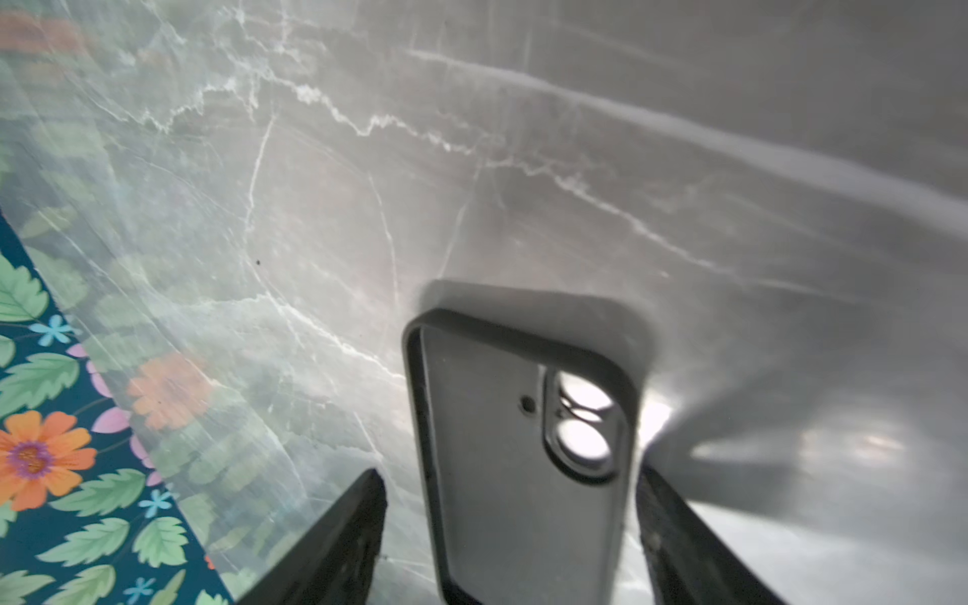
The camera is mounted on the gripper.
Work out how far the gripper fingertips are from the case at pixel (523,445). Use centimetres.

Roughly 2.0 centimetres

